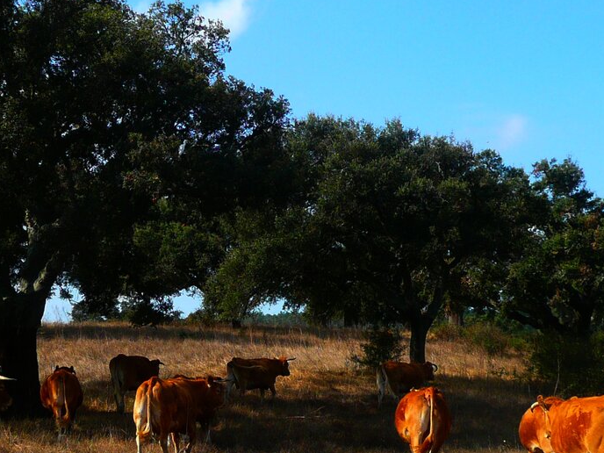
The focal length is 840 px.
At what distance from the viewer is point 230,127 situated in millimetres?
18060

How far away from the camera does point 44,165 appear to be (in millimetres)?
15805

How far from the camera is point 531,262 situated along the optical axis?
107 ft

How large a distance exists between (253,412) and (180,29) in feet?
29.1

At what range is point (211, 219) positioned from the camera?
61.3ft

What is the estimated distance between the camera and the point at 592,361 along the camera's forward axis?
931 inches

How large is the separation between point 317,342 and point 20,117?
22.4 meters

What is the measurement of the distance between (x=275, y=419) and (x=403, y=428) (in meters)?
6.21

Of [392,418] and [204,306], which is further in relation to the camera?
[204,306]

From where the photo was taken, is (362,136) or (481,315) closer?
(362,136)

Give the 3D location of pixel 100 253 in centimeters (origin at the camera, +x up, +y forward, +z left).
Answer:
(-60, 1853, 449)

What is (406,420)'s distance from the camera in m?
12.7

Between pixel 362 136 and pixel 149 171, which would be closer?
pixel 149 171

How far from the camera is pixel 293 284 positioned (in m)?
25.3

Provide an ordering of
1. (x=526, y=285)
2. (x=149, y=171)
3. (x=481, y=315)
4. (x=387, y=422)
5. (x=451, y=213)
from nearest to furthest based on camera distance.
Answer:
(x=149, y=171)
(x=387, y=422)
(x=451, y=213)
(x=526, y=285)
(x=481, y=315)

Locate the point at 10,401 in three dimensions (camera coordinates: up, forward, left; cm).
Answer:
(-301, 1430, 503)

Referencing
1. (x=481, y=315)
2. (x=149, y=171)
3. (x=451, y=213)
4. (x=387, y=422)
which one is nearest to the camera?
(x=149, y=171)

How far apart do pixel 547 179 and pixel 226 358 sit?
19213mm

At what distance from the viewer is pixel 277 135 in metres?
18.8

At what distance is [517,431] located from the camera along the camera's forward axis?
61.0 ft

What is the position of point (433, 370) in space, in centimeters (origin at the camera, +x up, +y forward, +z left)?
(-405, 2407, -370)

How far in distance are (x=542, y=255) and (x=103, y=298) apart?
62.3ft

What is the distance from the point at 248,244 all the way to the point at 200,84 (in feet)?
25.4
